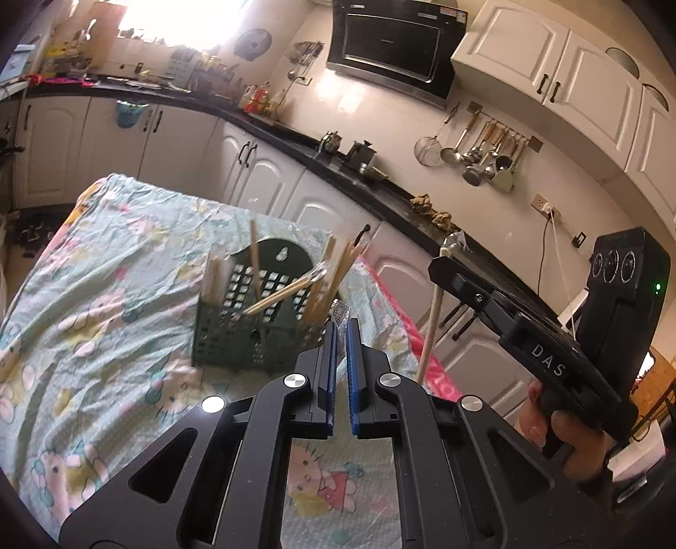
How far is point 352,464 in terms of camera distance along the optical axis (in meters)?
0.26

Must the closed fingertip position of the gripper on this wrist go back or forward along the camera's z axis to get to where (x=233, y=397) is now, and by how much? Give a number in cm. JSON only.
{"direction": "forward", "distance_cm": 13.6}

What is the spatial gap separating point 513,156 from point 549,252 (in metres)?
0.50

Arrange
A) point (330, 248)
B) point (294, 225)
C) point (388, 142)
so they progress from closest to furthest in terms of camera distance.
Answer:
point (330, 248) → point (294, 225) → point (388, 142)

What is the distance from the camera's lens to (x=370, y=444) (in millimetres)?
298

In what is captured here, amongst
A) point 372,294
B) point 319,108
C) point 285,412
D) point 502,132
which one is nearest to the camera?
point 285,412

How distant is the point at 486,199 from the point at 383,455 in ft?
4.00

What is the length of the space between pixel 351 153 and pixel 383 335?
1043mm

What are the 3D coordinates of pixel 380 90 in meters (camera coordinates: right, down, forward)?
(0.258, -1.089, 1.300)

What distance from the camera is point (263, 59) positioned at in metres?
1.54

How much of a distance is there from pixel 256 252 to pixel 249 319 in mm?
76

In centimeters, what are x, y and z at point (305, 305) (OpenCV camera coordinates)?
(-4.3, 4.9, 34.3)

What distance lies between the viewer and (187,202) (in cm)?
56.0

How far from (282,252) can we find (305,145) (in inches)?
45.46

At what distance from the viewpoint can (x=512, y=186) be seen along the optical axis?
38.16 inches

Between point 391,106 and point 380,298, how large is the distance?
1224mm

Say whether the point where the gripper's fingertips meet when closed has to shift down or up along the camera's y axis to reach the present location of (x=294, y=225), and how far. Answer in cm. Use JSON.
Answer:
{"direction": "up", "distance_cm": 16.3}

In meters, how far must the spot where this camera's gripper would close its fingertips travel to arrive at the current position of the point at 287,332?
0.17

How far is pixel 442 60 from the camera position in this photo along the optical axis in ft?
2.97

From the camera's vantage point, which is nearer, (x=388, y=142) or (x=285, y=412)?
(x=285, y=412)

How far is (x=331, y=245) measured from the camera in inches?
13.22

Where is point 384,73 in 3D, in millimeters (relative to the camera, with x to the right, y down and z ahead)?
(268, -1123, 1171)

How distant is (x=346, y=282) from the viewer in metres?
0.63

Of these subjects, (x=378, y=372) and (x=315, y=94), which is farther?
(x=315, y=94)

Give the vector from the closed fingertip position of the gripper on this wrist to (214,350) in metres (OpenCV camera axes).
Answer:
(-0.144, 0.061, 0.141)

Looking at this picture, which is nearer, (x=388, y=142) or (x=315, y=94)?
(x=388, y=142)

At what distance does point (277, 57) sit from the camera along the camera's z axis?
63.32 inches
